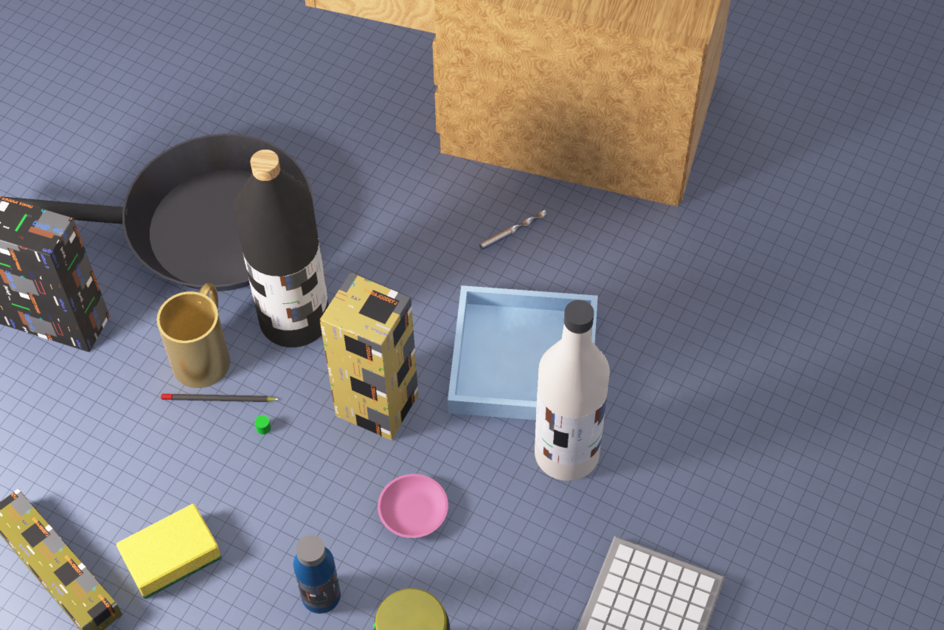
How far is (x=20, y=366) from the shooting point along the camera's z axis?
1930 millimetres

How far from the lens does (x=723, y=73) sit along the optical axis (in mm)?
2171

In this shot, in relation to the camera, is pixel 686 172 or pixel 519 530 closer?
pixel 519 530

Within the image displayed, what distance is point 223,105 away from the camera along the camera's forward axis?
7.051ft

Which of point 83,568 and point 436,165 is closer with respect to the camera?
point 83,568

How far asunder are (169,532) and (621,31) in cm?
76.1

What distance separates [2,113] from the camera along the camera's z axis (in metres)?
2.14

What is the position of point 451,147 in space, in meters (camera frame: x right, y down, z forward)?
(-0.027, -0.220, 2.085)

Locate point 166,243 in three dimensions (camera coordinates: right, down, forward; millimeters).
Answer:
(-388, -90, 2021)

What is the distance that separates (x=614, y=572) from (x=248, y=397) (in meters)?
0.48

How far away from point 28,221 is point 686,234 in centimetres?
80.7

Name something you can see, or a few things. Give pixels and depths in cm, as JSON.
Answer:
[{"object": "bowl", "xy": [412, 505], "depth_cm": 182.0}, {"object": "cap", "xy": [262, 425], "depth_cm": 186.3}]

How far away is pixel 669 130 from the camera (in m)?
1.93

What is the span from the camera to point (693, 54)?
1812mm

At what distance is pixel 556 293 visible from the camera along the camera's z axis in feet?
6.37

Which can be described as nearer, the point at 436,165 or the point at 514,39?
the point at 514,39

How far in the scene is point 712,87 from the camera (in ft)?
7.00

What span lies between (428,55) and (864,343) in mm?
713
